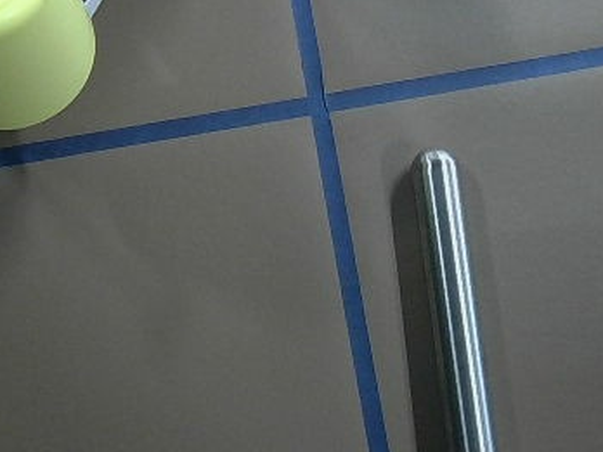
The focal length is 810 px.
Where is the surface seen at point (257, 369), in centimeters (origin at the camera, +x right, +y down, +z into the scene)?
(-2.2, 7.1, 40.5)

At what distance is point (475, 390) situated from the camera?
387mm

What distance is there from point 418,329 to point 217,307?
0.101 meters

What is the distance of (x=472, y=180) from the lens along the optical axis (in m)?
0.408

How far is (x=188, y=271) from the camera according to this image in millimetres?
407

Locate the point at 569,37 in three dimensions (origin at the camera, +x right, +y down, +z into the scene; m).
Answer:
(0.138, -0.098, 0.410)

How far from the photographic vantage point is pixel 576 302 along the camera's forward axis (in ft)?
1.328

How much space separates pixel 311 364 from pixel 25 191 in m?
0.168

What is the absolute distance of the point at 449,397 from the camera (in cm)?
39.1

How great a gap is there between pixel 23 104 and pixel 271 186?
136 millimetres

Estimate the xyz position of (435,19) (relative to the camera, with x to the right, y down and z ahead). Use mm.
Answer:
(69, -107, 411)

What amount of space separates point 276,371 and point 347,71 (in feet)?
0.511

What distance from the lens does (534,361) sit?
40.4 centimetres

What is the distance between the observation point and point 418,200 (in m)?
0.399

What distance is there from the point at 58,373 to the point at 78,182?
0.095 m

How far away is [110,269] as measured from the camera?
40.8 centimetres

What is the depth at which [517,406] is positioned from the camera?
0.403 meters

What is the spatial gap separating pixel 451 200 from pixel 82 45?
0.185 meters
